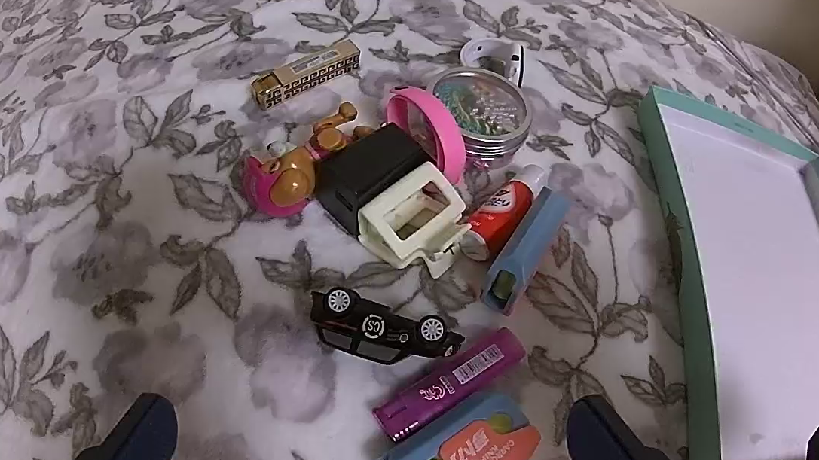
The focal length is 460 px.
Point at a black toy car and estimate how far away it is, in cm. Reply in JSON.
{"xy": [356, 324], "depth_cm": 20.7}
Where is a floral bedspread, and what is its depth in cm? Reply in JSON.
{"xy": [38, 242], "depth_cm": 25.2}
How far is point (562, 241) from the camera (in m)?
0.262
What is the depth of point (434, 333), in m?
0.202
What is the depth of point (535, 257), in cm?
21.4
